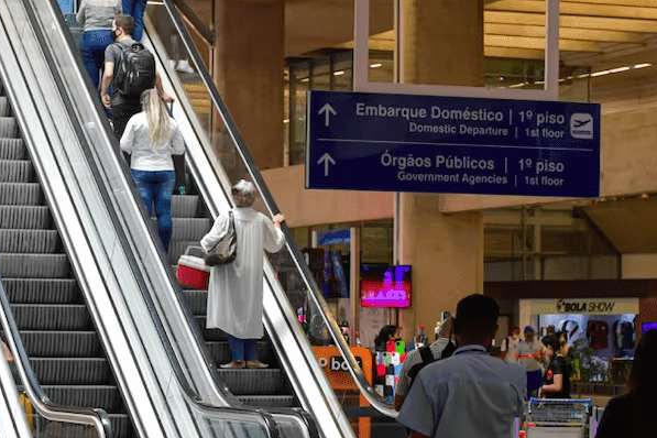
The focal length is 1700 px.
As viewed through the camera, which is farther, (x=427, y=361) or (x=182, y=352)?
(x=182, y=352)

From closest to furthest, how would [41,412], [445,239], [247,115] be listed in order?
[41,412], [445,239], [247,115]

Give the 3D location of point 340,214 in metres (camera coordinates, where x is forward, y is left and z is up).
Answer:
(30.36, -0.21, 0.09)

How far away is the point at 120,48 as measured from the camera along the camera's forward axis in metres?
14.5

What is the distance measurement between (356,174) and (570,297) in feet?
103

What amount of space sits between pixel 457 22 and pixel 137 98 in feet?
39.6

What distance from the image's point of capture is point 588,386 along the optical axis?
39136 mm

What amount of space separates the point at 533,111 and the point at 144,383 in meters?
4.57

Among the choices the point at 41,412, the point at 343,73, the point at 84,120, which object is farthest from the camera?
the point at 343,73

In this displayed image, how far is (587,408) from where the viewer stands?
41.8 feet

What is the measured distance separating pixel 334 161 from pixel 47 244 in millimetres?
6158

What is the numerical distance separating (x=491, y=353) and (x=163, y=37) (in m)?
9.76

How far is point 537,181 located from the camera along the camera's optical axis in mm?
8486

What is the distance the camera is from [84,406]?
12.3m

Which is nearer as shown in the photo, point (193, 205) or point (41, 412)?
point (41, 412)

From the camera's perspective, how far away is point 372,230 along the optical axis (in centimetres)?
4553

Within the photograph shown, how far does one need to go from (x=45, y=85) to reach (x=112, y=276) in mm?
2691

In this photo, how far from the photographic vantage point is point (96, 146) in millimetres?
13850

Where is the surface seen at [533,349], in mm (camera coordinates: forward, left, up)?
(30462, -3630, -2316)

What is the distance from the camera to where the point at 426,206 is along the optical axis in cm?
2600

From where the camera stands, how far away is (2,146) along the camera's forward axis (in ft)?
48.2

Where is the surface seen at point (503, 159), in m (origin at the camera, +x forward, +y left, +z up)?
(8.43, -0.86, 0.30)
